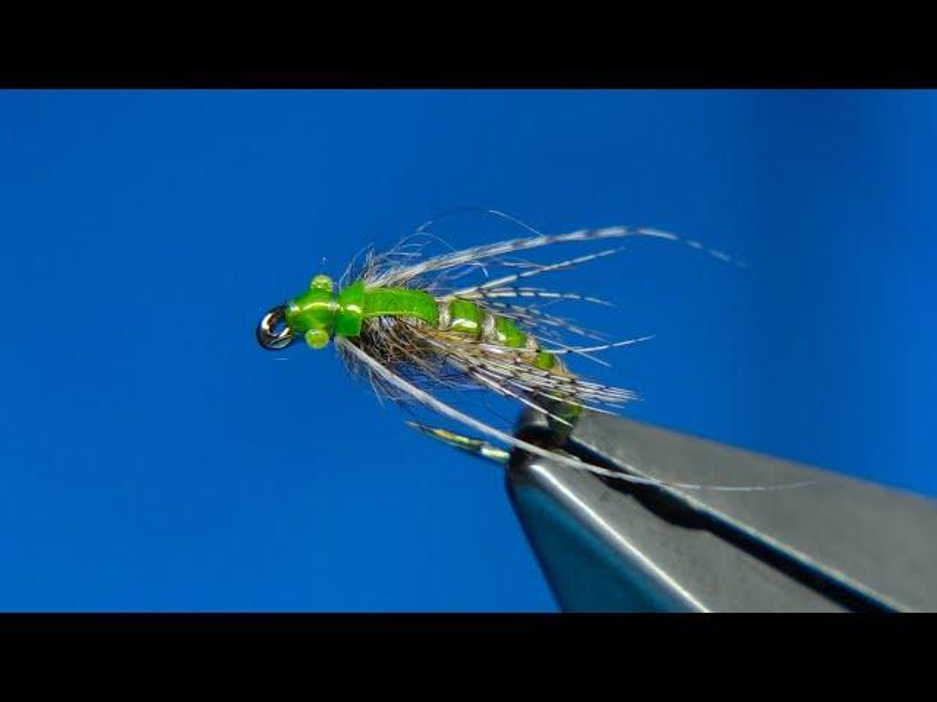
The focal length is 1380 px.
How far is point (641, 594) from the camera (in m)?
0.047
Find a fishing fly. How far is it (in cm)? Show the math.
Pixel: (467, 334)
Endpoints: (274, 307), (775, 487)
Apparent size = sqrt((775 - 274)**2 + (487 - 307)**2) = 532 px
True size ~ 2.2 cm
Distance = focal length * true size / apparent size = 1380 * 2.2 / 532 = 5.7 cm
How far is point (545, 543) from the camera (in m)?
0.049
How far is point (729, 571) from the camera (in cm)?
4.8
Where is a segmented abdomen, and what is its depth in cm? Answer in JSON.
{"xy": [489, 329], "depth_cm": 5.7}
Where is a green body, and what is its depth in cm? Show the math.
Pixel: (422, 307)
Endpoints: (287, 302), (562, 369)
Apparent size = sqrt((562 - 287)**2 + (369 - 302)**2) = 283 px
True size ~ 1.2 cm
Distance = focal length * true size / apparent size = 1380 * 1.2 / 283 = 5.9 cm
